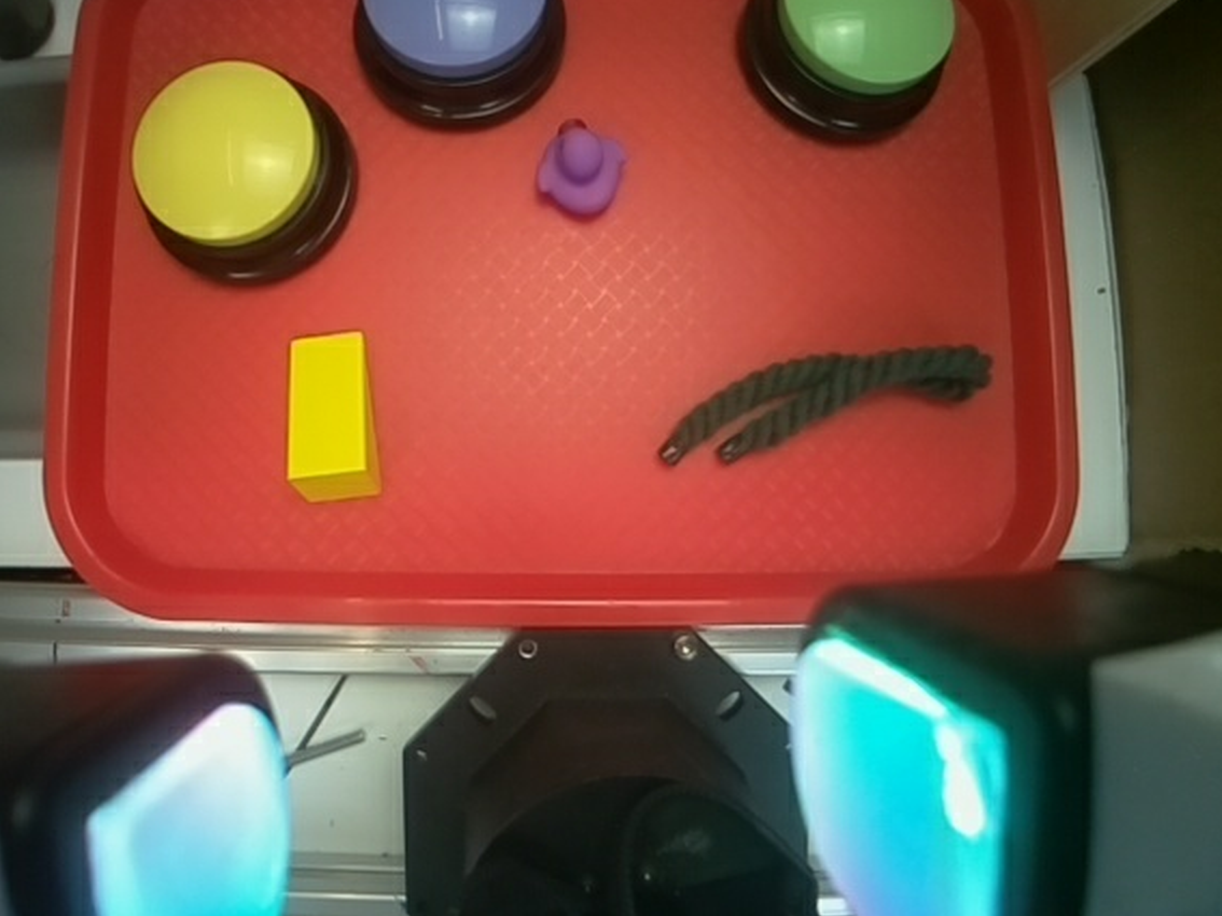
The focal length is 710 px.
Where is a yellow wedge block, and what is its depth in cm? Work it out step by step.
Pixel: (335, 419)
Edges: (319, 337), (336, 500)
Size in pixels = √((336 − 319)² + (500 − 337)²) = 164 px
Actual size ≈ 6.2 cm
Distance = focal length × actual size ÷ size in pixels = 710 × 6.2 ÷ 164 = 26.8 cm
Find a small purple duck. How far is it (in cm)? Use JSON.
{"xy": [582, 169], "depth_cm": 27.2}
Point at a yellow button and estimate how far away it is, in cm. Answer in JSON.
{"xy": [227, 156], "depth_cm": 24.7}
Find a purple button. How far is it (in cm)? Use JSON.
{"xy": [457, 5], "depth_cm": 25.5}
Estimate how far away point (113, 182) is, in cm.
28.0
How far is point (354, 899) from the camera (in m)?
0.276
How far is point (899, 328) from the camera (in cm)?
29.0
